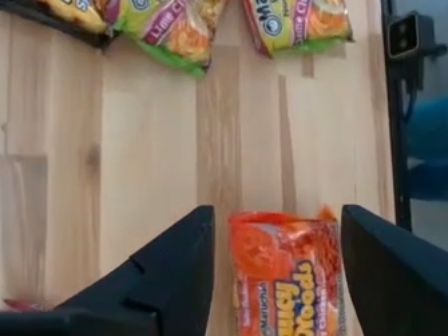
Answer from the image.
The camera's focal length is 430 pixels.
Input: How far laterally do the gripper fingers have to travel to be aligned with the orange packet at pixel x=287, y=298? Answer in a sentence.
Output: Lining my fingers up with the orange packet at pixel x=287, y=298 takes a sideways move of 3.2 cm to the right.
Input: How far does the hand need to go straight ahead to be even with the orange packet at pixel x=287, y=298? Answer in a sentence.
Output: Ignoring sideways offset, the orange packet at pixel x=287, y=298 is ahead of the fingertips along the tool axis by 21.8 cm.
